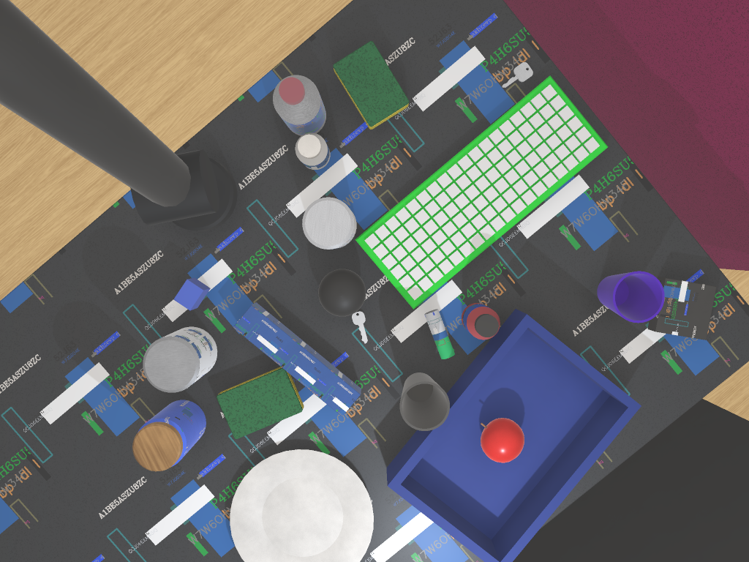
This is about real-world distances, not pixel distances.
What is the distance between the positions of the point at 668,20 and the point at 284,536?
0.91 m

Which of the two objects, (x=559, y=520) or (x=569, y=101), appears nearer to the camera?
(x=569, y=101)

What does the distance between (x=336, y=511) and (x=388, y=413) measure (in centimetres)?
16.3

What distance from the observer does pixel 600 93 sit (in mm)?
1304

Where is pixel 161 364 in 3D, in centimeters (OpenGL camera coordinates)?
(-27.6, -10.8, -89.5)

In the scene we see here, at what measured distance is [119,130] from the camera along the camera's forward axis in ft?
2.03

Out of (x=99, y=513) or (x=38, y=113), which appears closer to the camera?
(x=38, y=113)

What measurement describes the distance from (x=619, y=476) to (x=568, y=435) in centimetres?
74.3

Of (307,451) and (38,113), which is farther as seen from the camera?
(307,451)

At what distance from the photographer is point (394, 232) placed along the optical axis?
98.1cm

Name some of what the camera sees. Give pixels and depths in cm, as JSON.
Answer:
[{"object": "can", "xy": [179, 359], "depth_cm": 89.5}]

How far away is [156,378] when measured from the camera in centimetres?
89.6

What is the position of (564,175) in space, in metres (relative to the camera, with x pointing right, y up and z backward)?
(0.268, 0.148, -0.976)

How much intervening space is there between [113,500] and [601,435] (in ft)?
2.32

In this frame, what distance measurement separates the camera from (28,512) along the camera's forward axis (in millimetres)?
1019

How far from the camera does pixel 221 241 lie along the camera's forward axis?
996 mm

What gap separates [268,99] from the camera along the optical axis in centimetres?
98.4

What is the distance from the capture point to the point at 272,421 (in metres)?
0.99
